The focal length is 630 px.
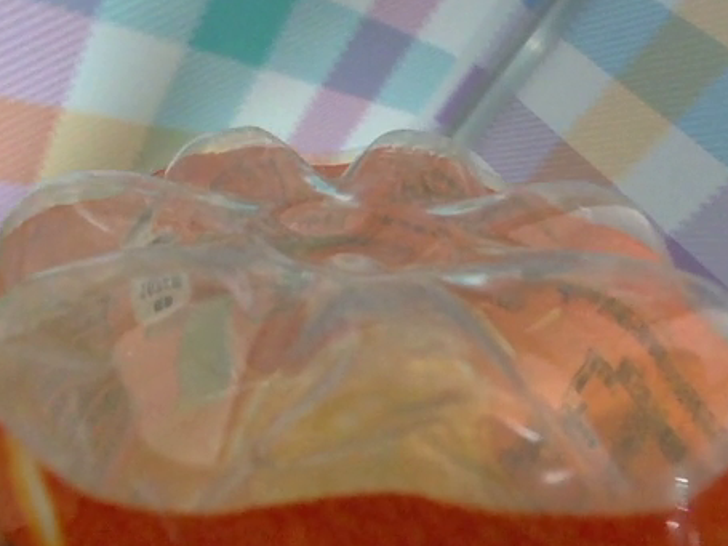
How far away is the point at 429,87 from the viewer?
800 mm

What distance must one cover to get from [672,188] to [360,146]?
0.364 metres

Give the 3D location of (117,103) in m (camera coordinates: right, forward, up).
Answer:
(-0.227, 0.560, 0.156)

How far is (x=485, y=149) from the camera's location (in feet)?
2.869

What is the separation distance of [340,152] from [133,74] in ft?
0.997

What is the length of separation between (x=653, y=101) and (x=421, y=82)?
0.868 ft

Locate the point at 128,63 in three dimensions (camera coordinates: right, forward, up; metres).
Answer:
(-0.208, 0.539, 0.185)

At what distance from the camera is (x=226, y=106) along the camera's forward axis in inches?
25.04

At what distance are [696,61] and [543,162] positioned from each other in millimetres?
196

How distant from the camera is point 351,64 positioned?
69.3 centimetres

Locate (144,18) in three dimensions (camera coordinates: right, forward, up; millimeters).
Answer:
(-186, 517, 216)

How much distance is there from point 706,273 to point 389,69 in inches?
16.28

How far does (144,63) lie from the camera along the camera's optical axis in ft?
1.795

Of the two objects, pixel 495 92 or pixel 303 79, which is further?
pixel 495 92

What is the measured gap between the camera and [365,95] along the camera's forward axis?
74.3 cm

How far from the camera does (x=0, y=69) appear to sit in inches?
18.78

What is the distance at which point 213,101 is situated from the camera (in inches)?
24.52

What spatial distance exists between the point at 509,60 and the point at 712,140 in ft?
0.850

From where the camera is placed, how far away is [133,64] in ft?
1.778
